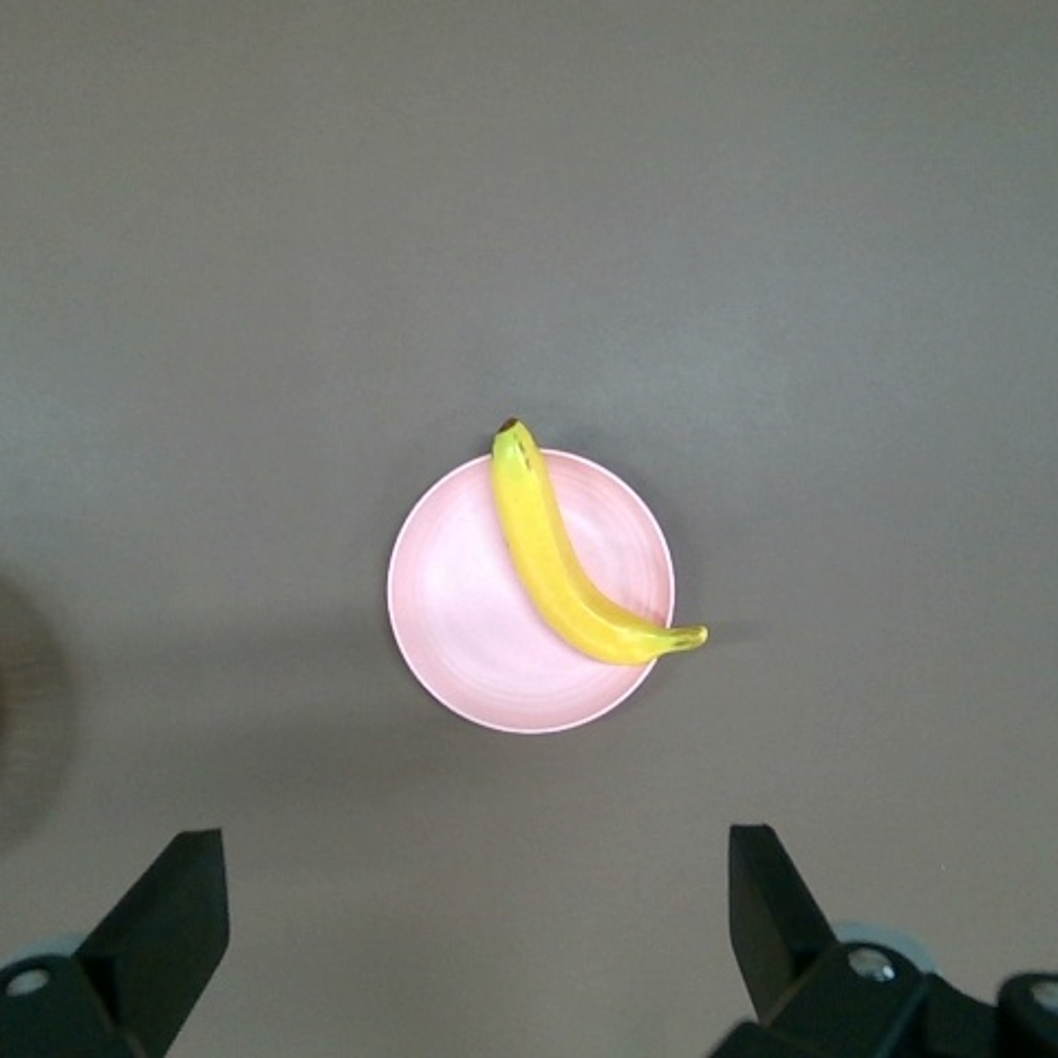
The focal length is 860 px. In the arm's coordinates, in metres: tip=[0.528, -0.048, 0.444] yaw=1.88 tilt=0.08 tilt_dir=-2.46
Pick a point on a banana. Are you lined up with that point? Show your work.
Banana: at (565, 565)
Going straight down, the gripper lands at: (529, 592)
Offset right in the image ≈ 0.024 m
Offset up in the image ≈ 0.019 m
Image right, in the arm's axes = (cos(yaw), sin(yaw)) = (cos(1.88), sin(1.88)) = (-0.304, 0.953)
Image up, in the arm's axes = (-sin(yaw), cos(yaw)) = (-0.953, -0.304)
Move = offset right × image right + offset up × image up = 0.024 × (-0.304, 0.953) + 0.019 × (-0.953, -0.304) = (-0.025, 0.017) m
Target = tip + move = (0.528, -0.048) + (-0.025, 0.017) = (0.503, -0.031) m
Distance to move = √((-0.025)² + 0.017²) = 0.030 m
Lined up (within 0.02 m)? 0.030 ≥ 0.02, so no
